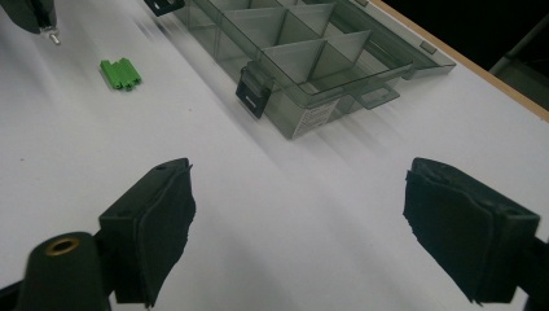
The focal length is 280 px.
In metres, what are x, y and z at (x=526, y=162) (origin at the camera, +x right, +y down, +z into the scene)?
(0.235, 0.007, 0.260)

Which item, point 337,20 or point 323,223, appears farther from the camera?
point 337,20

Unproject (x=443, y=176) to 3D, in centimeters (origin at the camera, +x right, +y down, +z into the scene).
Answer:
(4.7, 0.6, 7.8)

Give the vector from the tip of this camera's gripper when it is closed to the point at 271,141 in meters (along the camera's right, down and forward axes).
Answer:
(-0.011, -0.016, 0.079)

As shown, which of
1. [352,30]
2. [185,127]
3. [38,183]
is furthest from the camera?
[352,30]

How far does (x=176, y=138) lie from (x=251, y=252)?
83 mm

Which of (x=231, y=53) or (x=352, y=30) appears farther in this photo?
(x=352, y=30)

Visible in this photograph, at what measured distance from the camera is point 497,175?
0.776 ft

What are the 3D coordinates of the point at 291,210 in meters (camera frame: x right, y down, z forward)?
(0.010, 0.032, 0.162)

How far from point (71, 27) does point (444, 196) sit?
0.870ft

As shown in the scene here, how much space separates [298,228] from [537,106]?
17.46 inches

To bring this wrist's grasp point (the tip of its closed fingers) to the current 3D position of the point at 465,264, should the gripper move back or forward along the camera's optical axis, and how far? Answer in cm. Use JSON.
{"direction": "back", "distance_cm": 4.4}

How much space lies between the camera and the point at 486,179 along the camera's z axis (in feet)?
0.75

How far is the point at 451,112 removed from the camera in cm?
28.3

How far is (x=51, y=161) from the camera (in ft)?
0.47

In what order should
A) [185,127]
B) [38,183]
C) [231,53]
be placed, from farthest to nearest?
[231,53]
[185,127]
[38,183]

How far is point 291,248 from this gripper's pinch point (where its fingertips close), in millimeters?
55

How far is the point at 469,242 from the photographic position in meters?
0.07

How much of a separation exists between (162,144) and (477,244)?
0.16 m

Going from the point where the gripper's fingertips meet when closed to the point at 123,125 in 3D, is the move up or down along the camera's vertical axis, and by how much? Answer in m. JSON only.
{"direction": "up", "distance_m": 0.025}

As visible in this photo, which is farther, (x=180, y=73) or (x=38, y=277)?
(x=180, y=73)

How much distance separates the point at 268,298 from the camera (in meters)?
0.13

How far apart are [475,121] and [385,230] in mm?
196

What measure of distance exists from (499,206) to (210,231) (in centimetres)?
11.8

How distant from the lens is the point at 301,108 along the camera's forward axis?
0.562 feet

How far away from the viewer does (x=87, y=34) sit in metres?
0.21

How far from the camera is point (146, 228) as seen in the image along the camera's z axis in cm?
6.4
